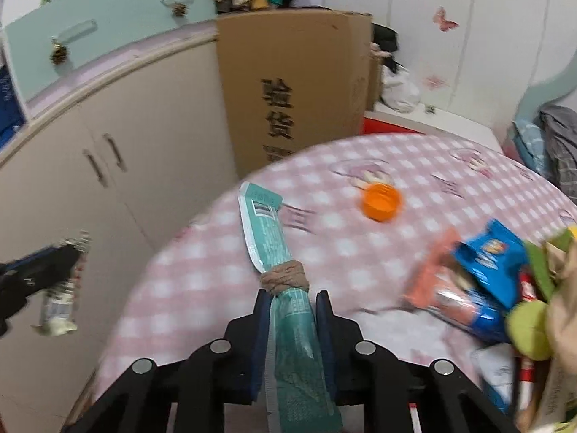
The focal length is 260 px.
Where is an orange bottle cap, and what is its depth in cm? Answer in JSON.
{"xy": [381, 201], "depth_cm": 17.7}
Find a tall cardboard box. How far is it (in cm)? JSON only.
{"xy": [292, 69], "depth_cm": 65.3}
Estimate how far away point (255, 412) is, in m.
0.10
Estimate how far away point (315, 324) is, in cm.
11.0
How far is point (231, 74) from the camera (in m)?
0.74
